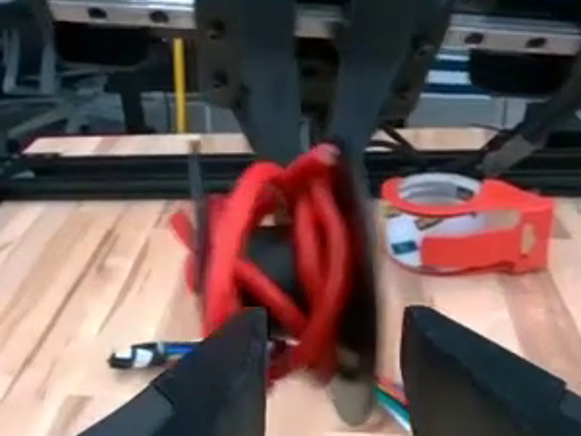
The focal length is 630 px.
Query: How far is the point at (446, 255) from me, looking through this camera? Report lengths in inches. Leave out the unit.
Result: 19.6
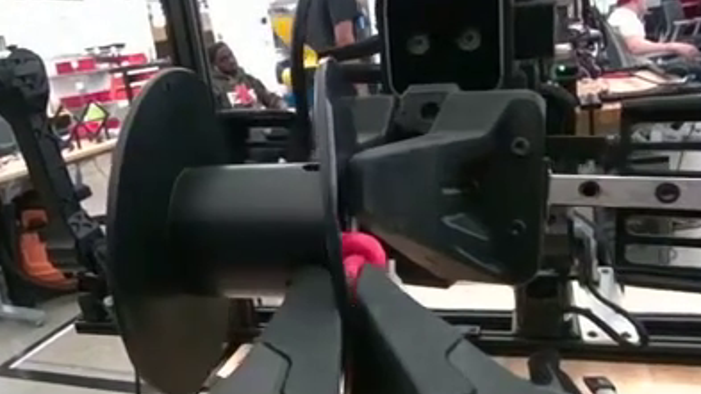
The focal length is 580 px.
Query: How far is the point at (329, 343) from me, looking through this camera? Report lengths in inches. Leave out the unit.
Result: 2.8
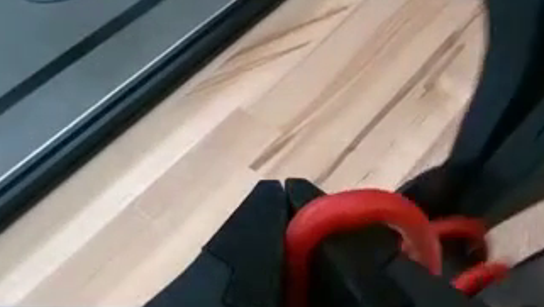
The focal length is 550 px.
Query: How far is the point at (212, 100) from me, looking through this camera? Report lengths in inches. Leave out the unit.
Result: 16.9
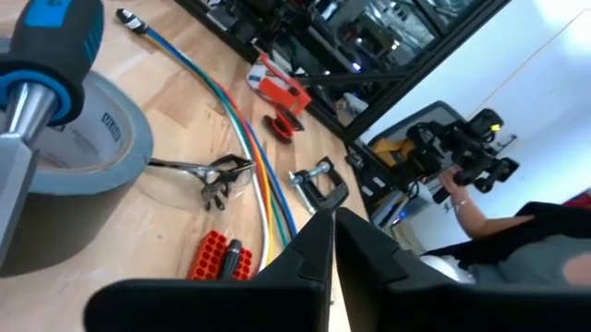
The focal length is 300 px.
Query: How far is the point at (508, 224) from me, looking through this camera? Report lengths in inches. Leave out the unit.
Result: 31.0
